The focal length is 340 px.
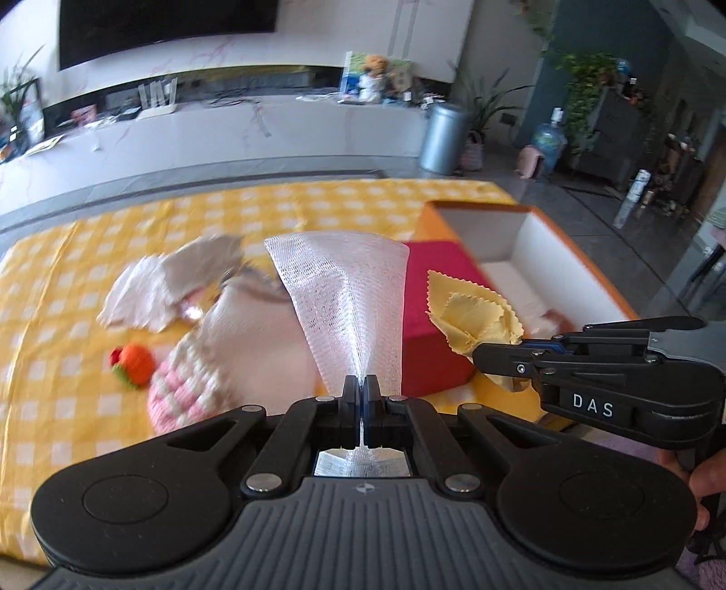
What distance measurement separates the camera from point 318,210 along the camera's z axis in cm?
55.6

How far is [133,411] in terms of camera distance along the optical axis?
0.266m

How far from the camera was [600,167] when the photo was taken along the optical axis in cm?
236.6

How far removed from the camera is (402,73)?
1628mm

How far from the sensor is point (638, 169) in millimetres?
2575

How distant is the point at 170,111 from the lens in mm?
1234

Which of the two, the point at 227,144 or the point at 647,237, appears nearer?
the point at 227,144

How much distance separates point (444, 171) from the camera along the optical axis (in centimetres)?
178.5

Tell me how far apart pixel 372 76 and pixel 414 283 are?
175.8 centimetres

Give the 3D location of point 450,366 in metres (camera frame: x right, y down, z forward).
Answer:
(0.081, 0.060, 0.311)

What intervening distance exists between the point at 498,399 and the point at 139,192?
64.02 inches

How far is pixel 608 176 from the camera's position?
2.496 meters

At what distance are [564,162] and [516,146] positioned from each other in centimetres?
49.9

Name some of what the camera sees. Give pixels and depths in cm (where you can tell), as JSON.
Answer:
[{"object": "yellow checked tablecloth", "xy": [68, 409]}, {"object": "white mesh cloth", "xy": [345, 295]}, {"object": "small orange knitted fruit", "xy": [136, 359], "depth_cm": 27.4}]

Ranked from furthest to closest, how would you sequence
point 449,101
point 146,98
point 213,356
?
point 449,101 > point 146,98 > point 213,356

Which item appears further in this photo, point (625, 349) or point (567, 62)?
point (567, 62)

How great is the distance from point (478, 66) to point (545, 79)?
2.141 feet

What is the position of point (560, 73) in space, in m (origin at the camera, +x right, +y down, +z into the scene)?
(1.533, -1.796, 1.855)
